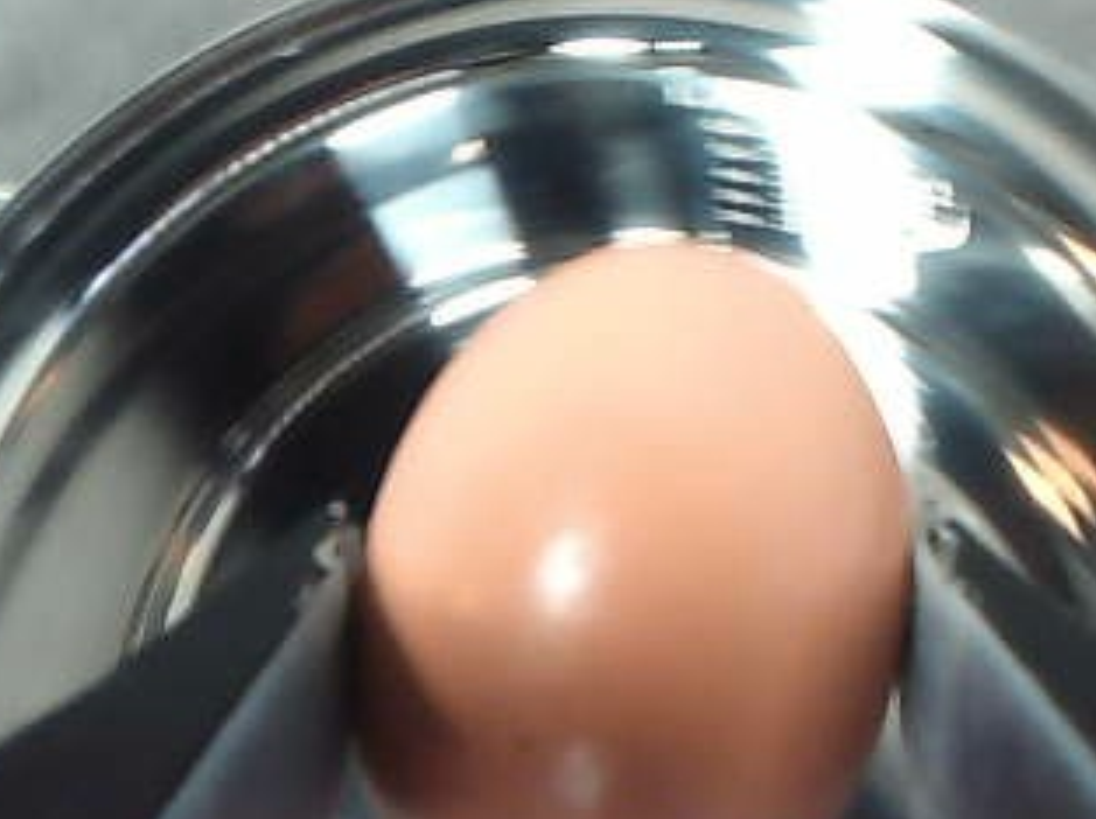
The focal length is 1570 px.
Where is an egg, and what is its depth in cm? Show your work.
Position in the image: (632, 624)
Endpoints: (358, 616), (905, 616)
Size in pixels = 905 - 358 = 547 px
True size ~ 4.0 cm
Depth = focal length * true size / size in pixels = 1570 * 4.0 / 547 = 11.5 cm
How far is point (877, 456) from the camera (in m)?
0.12
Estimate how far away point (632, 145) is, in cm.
28.5
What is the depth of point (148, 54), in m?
0.45
